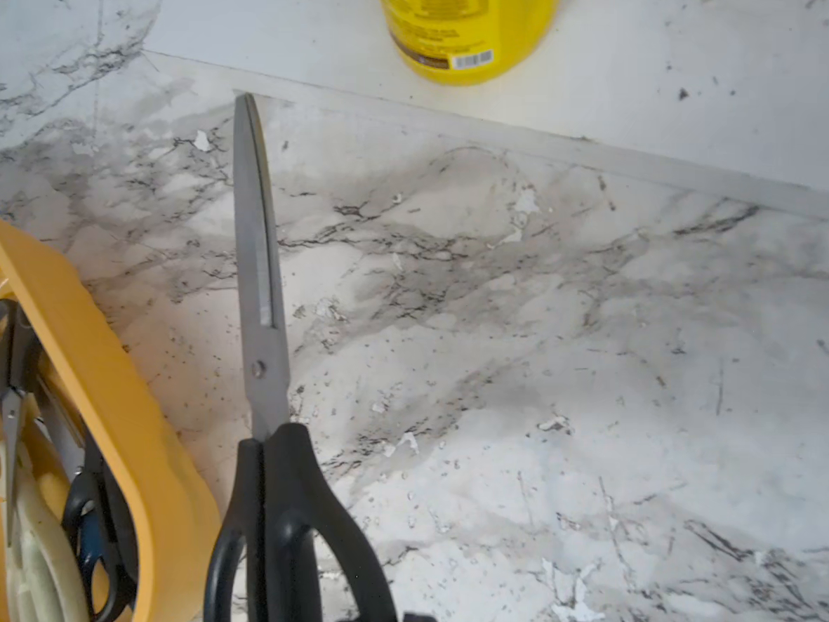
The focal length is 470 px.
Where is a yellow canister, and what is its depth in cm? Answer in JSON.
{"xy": [468, 14], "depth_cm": 16.7}
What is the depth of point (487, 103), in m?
0.205
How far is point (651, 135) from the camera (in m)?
0.185
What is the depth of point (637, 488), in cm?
18.3
